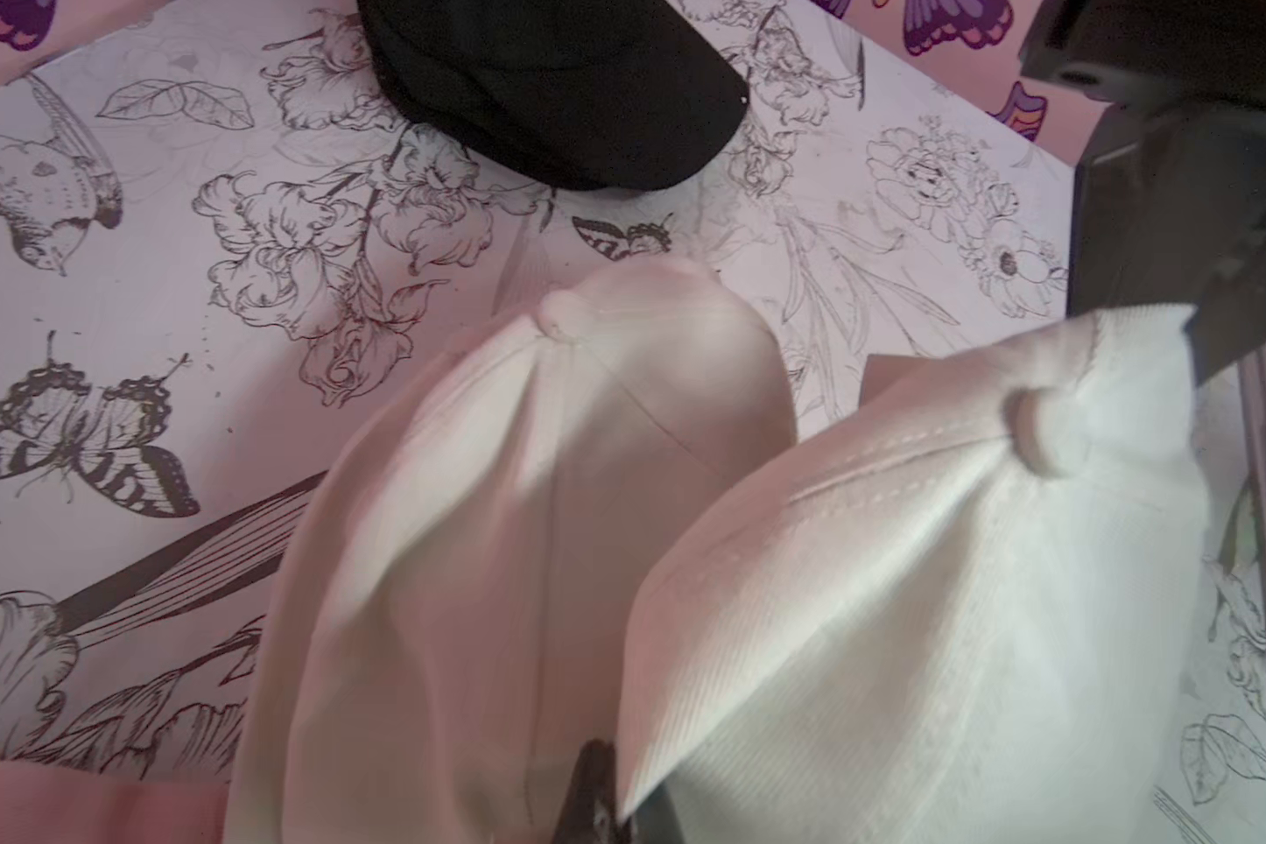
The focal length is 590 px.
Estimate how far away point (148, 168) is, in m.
0.278
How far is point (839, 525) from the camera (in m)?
0.091
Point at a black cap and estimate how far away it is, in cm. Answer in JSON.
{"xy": [529, 44], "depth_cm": 29.7}
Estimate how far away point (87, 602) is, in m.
0.202
